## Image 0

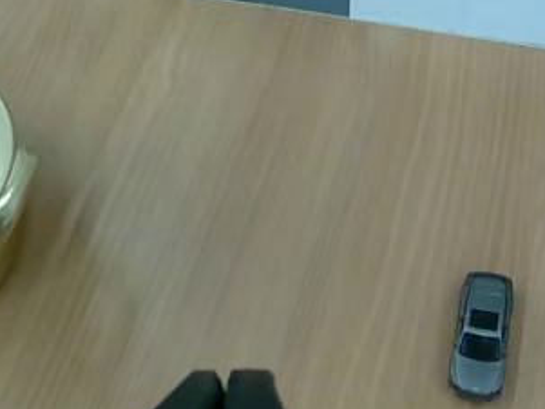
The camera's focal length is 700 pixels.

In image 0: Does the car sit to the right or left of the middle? Right
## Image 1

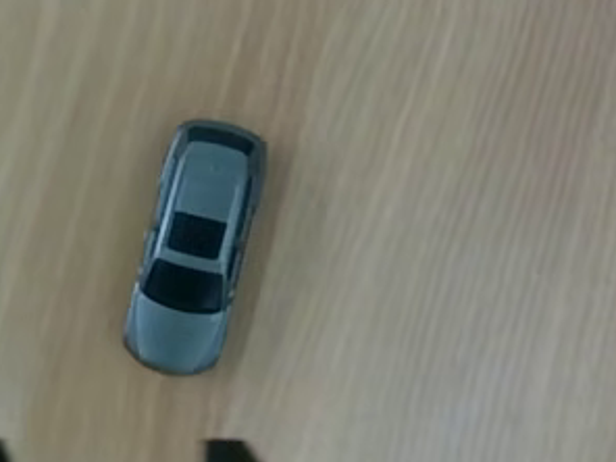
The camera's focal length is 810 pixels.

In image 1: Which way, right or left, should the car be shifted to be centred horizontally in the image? Right
